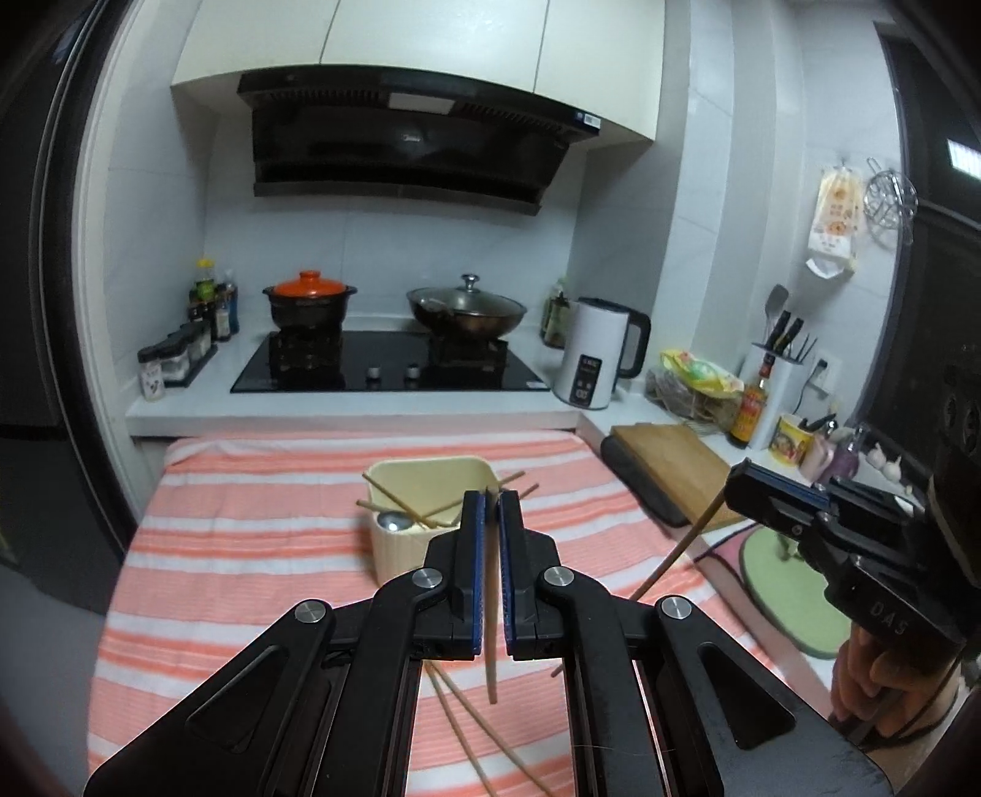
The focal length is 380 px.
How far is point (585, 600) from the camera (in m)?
0.072
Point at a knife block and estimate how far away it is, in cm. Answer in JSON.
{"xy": [779, 381], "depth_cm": 71.9}
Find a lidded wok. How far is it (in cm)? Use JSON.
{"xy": [465, 312], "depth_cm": 85.1}
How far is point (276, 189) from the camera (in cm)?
83.2
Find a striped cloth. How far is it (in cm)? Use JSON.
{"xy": [244, 552], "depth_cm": 41.6}
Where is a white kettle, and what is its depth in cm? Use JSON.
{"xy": [598, 352], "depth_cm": 80.7}
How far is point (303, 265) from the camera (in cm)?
103.4
